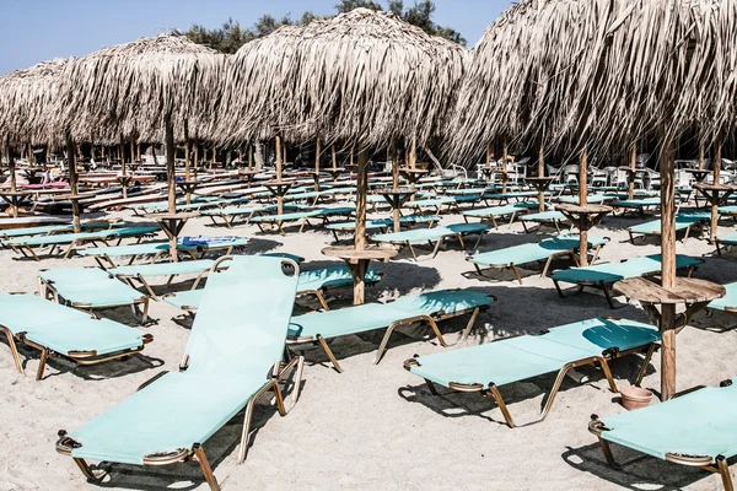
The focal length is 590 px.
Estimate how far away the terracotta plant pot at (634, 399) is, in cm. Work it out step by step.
Opposite edges: (620, 394), (653, 394)
True size ~ 19.5 cm
Size in the image = 653 - 620 = 33 px
Distance = focal length * true size / size in the image = 590 * 19.5 / 33 = 348.6 cm
